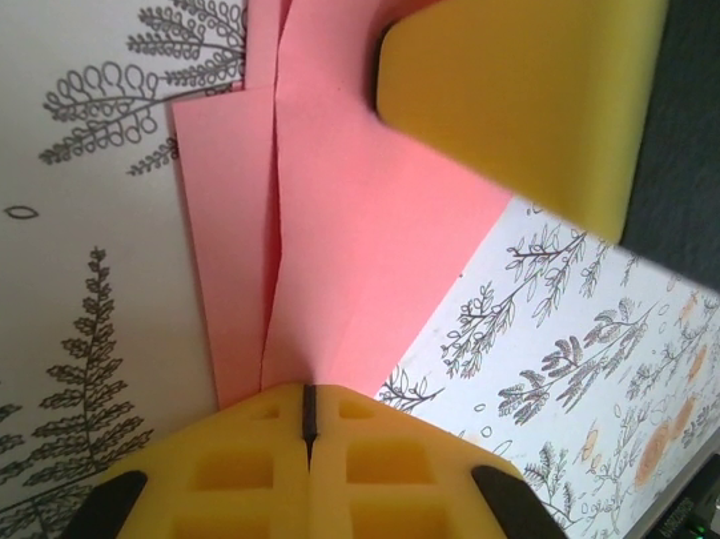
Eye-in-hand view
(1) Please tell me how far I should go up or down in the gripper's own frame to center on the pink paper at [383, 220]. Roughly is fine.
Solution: 3 cm up.
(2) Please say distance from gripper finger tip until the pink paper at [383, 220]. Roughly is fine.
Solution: 4 cm.
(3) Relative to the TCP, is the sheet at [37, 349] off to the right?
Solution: No.
